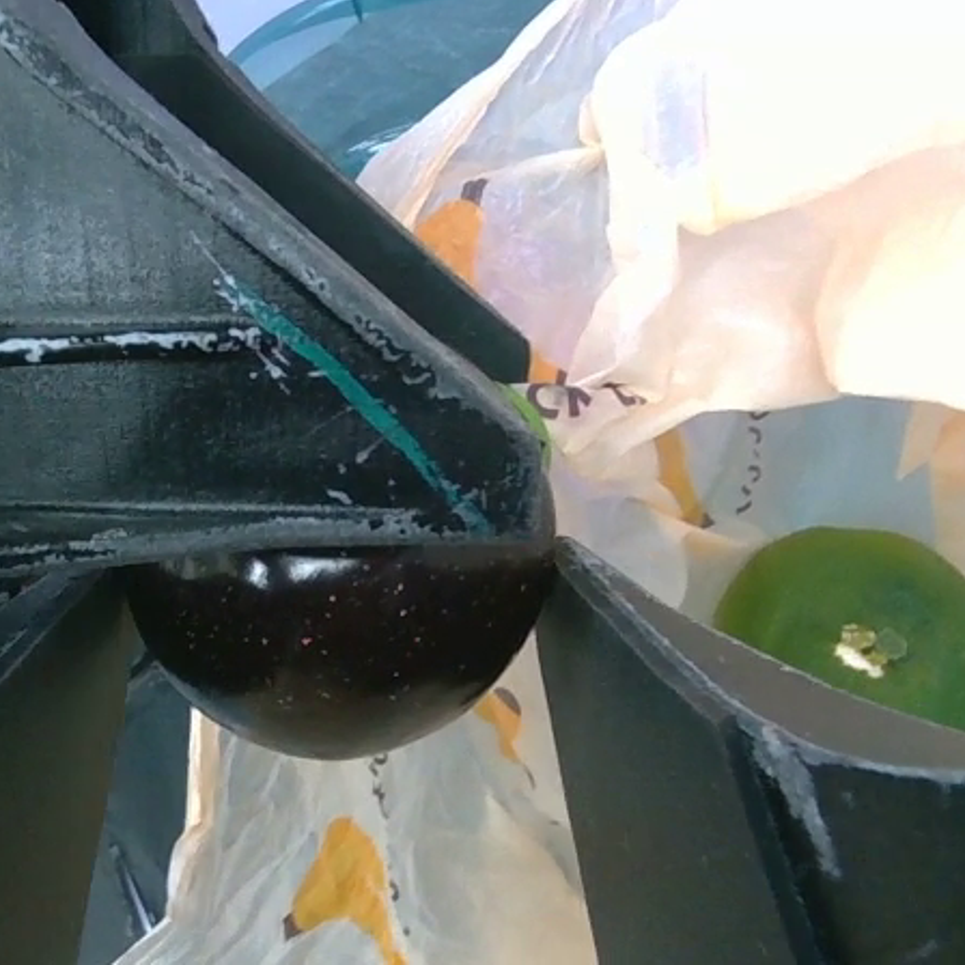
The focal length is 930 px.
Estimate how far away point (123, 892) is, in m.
0.346
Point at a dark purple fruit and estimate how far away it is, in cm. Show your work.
Location: (332, 651)
Edge pixels: (161, 661), (520, 647)
Apparent span = √((520 - 161)² + (661 - 647)²) = 359 px
Real span ≈ 4.7 cm
Depth = focal length · real span / apparent span = 930 · 4.7 / 359 = 12.2 cm
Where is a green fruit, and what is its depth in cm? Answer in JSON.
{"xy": [854, 604], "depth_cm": 26.4}
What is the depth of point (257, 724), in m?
0.120
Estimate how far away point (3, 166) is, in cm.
9.6
